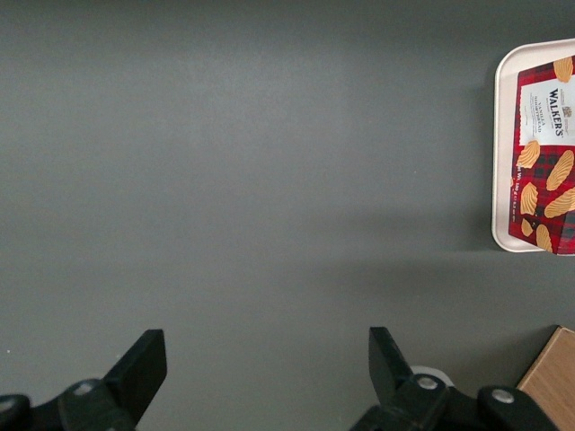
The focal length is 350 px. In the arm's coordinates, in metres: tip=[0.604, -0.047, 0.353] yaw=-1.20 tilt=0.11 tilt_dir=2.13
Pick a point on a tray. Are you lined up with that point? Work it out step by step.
Tray: at (499, 143)
Where the gripper would land: (305, 211)
Offset right in the image ~ 0.256 m
Offset up in the image ~ 0.093 m
Image right, in the arm's axes = (cos(yaw), sin(yaw)) = (cos(-1.20), sin(-1.20)) = (0.362, -0.932)
Image up, in the arm's axes = (-sin(yaw), cos(yaw)) = (0.932, 0.362)
Move = offset right * image right + offset up * image up = 0.256 * (0.362, -0.932) + 0.093 * (0.932, 0.362) = (0.179, -0.205) m
Target = tip + move = (0.604, -0.047) + (0.179, -0.205) = (0.783, -0.252) m
Distance to move = sqrt(0.179**2 + (-0.205)**2) = 0.272 m
Lined up (within 0.02 m)? 0.272 >= 0.02, so no
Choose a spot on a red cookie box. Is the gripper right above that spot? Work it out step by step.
Red cookie box: at (544, 162)
Where the gripper would land: (305, 211)
Offset right in the image ~ 0.287 m
Offset up in the image ~ 0.070 m
Image right, in the arm's axes = (cos(yaw), sin(yaw)) = (cos(-1.20), sin(-1.20)) = (0.362, -0.932)
Image up, in the arm's axes = (-sin(yaw), cos(yaw)) = (0.932, 0.362)
Move = offset right * image right + offset up * image up = 0.287 * (0.362, -0.932) + 0.070 * (0.932, 0.362) = (0.169, -0.242) m
Target = tip + move = (0.604, -0.047) + (0.169, -0.242) = (0.773, -0.289) m
Distance to move = sqrt(0.169**2 + (-0.242)**2) = 0.295 m
Lined up (within 0.02 m)? 0.295 >= 0.02, so no
